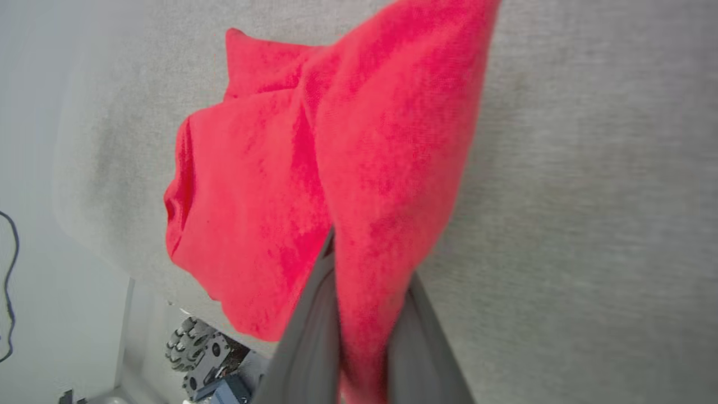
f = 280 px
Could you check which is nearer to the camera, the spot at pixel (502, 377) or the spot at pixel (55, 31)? the spot at pixel (502, 377)
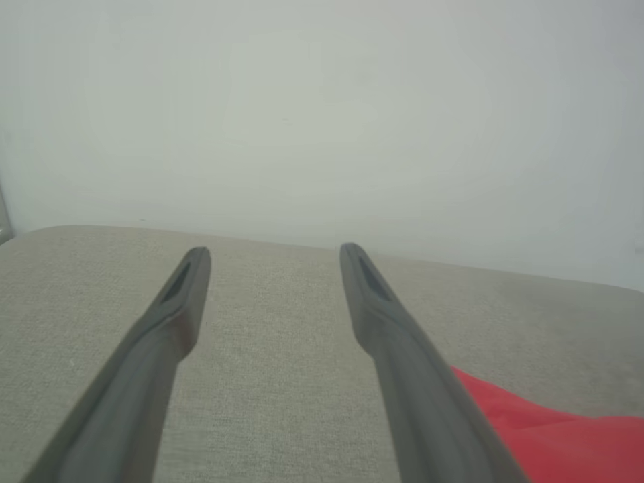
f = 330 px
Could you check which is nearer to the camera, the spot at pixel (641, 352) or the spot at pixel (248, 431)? the spot at pixel (248, 431)
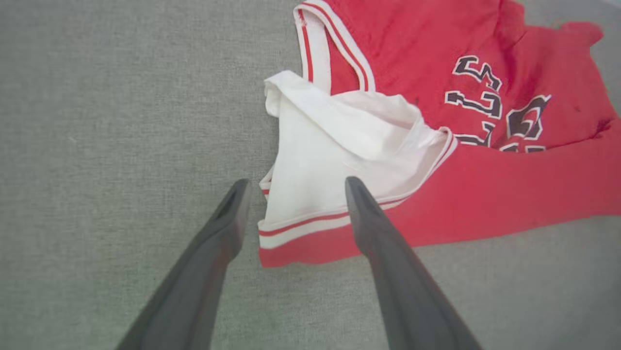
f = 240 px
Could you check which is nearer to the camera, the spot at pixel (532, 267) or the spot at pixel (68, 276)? the spot at pixel (68, 276)
